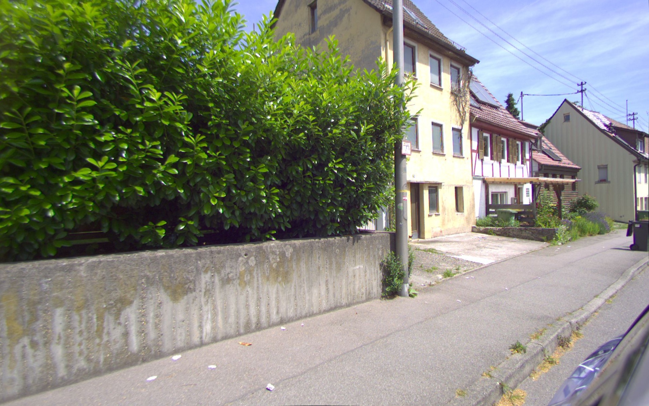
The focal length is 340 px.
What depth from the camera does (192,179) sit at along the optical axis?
303cm

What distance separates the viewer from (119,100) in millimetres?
2647

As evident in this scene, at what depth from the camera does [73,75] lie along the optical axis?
7.42 ft

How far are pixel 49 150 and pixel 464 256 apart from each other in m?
8.19

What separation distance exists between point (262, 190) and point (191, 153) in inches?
30.2

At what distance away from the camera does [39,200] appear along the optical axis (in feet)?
7.98

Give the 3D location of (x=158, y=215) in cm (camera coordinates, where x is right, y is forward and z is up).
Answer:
(-164, 340, -16)

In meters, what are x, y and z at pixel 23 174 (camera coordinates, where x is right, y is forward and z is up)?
(-2.10, 2.37, 0.17)

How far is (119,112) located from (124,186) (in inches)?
23.0

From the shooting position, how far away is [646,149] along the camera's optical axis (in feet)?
89.7

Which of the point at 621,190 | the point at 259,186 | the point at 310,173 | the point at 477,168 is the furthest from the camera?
the point at 621,190

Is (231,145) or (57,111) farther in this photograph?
(231,145)

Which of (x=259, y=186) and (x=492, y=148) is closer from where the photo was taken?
(x=259, y=186)

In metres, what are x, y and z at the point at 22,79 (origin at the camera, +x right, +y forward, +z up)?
(-1.98, 2.23, 0.77)

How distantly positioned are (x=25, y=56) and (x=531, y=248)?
11.7 metres

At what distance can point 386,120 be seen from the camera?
15.2 ft

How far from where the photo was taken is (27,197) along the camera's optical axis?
7.81ft

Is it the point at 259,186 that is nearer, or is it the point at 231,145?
the point at 231,145

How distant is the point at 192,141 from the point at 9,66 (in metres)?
1.28

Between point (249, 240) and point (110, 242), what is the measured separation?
4.46 ft

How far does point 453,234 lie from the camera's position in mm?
12868

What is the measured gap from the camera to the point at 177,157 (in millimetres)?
3105

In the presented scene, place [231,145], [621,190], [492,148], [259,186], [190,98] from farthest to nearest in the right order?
[621,190], [492,148], [259,186], [231,145], [190,98]
